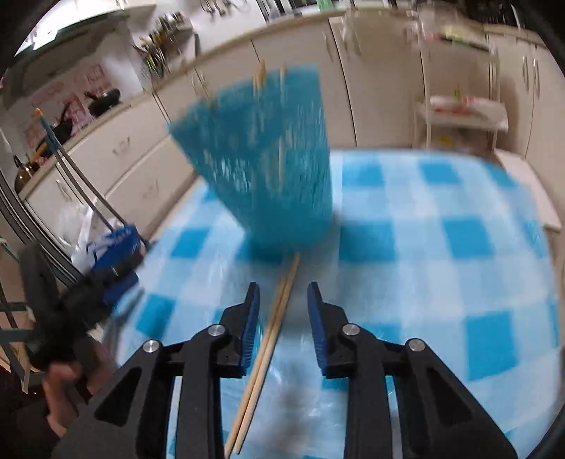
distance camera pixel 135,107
0.897 meters

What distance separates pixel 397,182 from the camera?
0.247 meters

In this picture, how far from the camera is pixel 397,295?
0.159 meters

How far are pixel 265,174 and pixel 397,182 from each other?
0.190 meters

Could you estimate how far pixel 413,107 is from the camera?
0.720 meters

